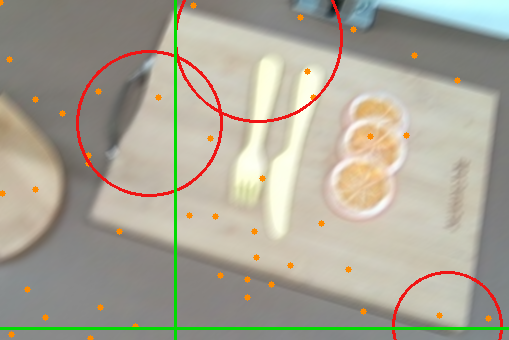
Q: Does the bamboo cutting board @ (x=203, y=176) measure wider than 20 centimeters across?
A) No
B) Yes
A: B
